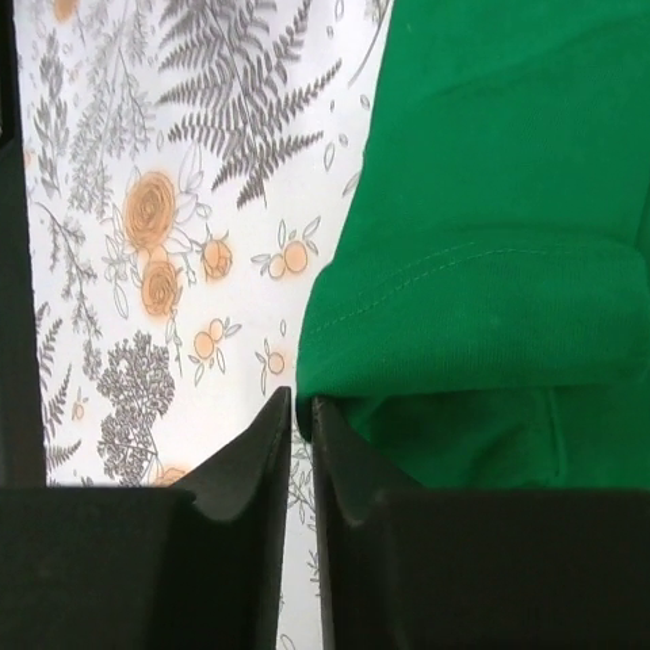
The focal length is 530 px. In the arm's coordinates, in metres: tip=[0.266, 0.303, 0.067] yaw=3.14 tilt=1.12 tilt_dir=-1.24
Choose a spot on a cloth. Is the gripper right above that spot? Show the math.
Cloth: pixel (523, 314)
Going straight down, the gripper lands at: (300, 399)
Offset right in the image: about 0.059 m
Offset up in the image: about 0.019 m
Image right, in the arm's axes = (cos(yaw), sin(yaw)) = (cos(3.14), sin(3.14)) = (-1.000, 0.002)
Image up, in the arm's axes = (-sin(yaw), cos(yaw)) = (-0.002, -1.000)
Move = offset right * image right + offset up * image up = 0.059 * (-1.000, 0.002) + 0.019 * (-0.002, -1.000) = (-0.059, -0.019) m
Goal = tip + move = (0.266, 0.303) + (-0.059, -0.019) = (0.207, 0.284) m
Length of the move = sqrt((-0.059)^2 + (-0.019)^2) = 0.062 m
Lined up (within 0.02 m)? 0.062 >= 0.02, so no
